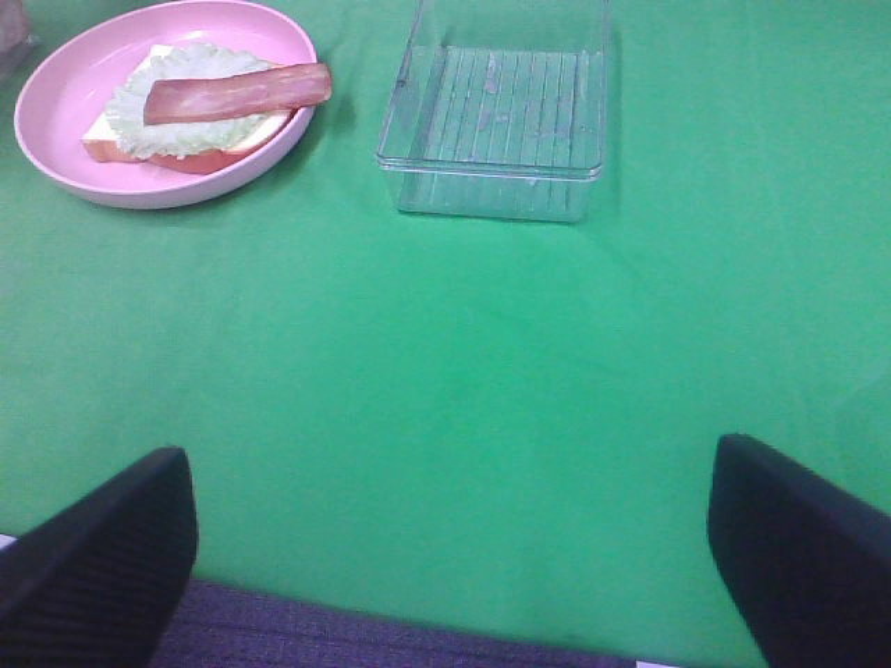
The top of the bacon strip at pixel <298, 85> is 4 cm above the table.
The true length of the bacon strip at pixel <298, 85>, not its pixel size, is 12 cm.
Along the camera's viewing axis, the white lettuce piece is 45 cm out.
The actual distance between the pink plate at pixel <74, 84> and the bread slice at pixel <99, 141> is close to 9 cm.
